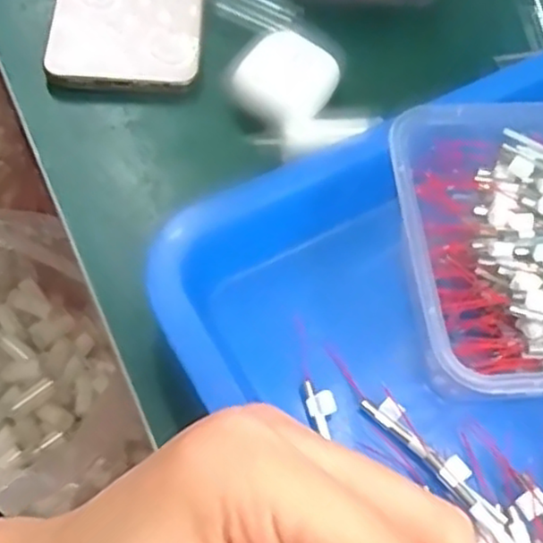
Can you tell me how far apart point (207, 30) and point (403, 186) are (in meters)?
0.160

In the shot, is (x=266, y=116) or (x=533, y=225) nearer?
(x=533, y=225)

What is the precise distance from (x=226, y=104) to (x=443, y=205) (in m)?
0.118

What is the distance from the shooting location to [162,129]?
13.54 inches

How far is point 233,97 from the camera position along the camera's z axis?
0.343 meters

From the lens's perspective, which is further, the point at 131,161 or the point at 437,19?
the point at 437,19

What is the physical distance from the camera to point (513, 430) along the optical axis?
28.1 centimetres

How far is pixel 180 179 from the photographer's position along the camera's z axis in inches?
13.02

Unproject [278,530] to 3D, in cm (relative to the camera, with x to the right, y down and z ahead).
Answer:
(0.1, 4.7, 12.9)

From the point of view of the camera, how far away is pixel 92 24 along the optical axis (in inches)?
13.75

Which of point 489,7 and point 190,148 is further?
point 489,7

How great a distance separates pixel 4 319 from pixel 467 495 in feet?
2.181

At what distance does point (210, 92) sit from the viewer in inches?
13.89

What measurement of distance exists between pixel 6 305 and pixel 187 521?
726 millimetres

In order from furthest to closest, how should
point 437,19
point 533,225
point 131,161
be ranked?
point 437,19, point 131,161, point 533,225

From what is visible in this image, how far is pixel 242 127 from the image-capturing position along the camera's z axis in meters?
0.336

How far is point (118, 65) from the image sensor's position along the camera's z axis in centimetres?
34.4

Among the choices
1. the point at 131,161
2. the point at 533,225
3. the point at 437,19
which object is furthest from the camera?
the point at 437,19

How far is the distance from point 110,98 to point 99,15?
0.144ft

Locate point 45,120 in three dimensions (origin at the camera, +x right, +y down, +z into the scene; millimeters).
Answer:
(-111, -74, 346)

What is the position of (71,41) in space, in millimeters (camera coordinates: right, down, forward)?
(-98, -113, 347)

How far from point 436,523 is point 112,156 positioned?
0.787ft

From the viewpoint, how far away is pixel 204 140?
1.110 ft
